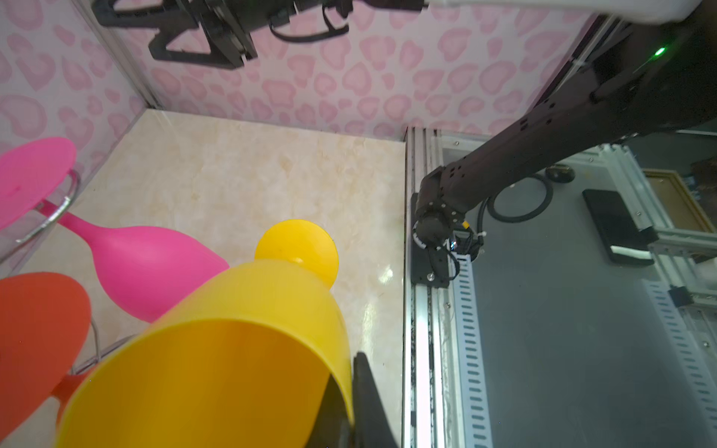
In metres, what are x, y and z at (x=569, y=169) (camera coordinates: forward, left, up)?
(0.591, -0.522, 0.120)

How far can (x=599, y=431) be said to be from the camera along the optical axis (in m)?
0.372

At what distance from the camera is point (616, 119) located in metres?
0.214

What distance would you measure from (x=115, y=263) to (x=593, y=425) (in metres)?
0.630

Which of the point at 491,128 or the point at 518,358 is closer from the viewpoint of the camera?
the point at 518,358

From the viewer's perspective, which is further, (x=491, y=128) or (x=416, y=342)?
(x=491, y=128)

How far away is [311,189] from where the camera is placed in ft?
1.869

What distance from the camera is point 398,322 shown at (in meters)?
0.440

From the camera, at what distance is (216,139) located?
63.3cm

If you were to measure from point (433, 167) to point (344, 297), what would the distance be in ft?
1.219

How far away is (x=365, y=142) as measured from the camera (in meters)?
0.648

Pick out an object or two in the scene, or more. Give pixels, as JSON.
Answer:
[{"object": "red glass", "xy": [34, 329]}, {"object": "yellow wine glass", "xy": [248, 310]}, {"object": "pink glass", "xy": [148, 263]}]

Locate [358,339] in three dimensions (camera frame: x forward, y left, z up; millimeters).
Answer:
(424, -17, -182)

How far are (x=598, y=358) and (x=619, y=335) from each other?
0.065m

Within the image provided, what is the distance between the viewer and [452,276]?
1.570ft

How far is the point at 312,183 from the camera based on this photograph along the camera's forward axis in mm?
577

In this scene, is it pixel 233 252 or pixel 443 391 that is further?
pixel 233 252

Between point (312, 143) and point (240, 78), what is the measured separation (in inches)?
9.60
